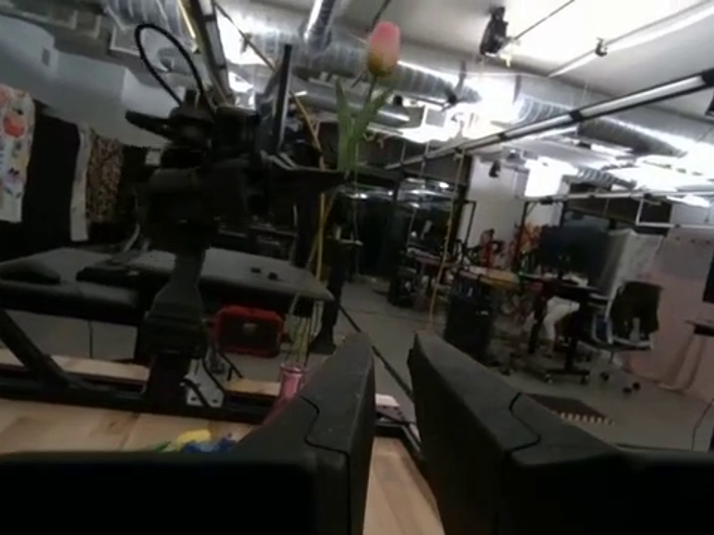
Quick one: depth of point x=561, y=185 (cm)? 561.2 cm
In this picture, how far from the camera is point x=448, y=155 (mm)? 5790 mm
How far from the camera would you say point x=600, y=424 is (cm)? 351.8 cm
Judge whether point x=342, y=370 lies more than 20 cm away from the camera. nope
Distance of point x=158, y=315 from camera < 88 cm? yep
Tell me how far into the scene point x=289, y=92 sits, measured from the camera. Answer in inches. 40.2 in
